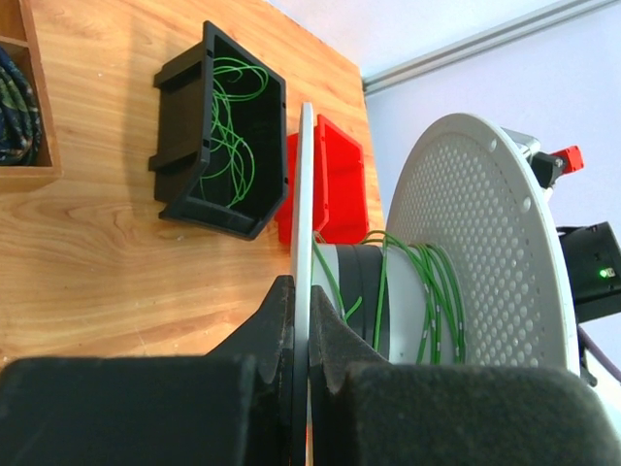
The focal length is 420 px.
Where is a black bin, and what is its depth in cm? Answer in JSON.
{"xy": [200, 169], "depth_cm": 35.3}
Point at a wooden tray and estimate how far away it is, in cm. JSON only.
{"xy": [6, 177], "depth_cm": 25.4}
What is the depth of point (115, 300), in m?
0.349
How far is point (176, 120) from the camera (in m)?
0.394
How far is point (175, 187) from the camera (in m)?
0.373
